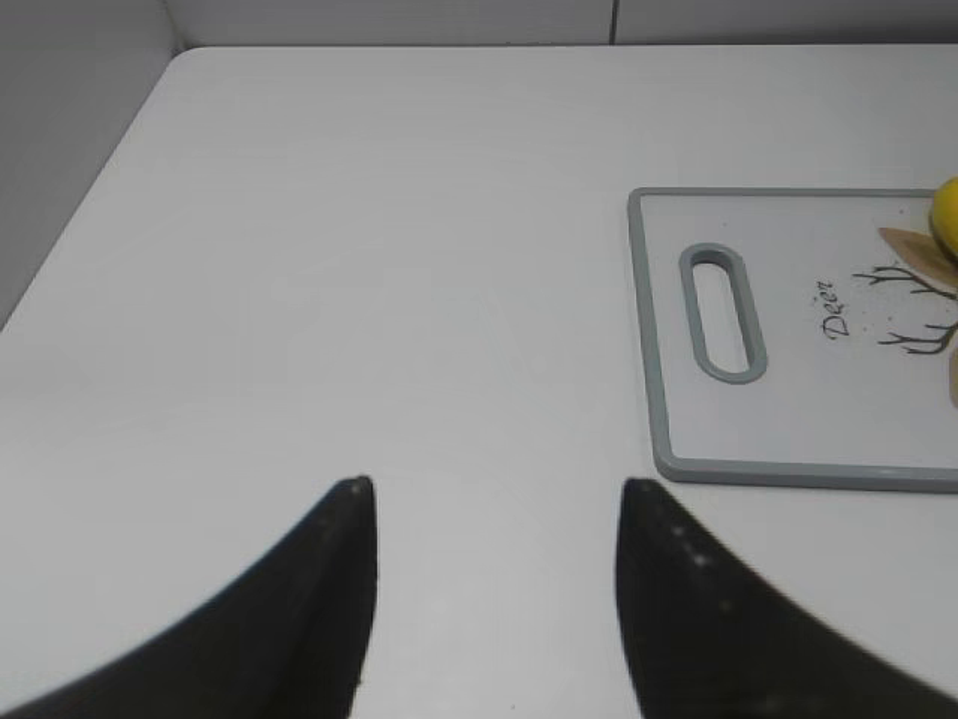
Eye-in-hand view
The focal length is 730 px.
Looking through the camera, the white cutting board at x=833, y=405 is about 0.396m away.
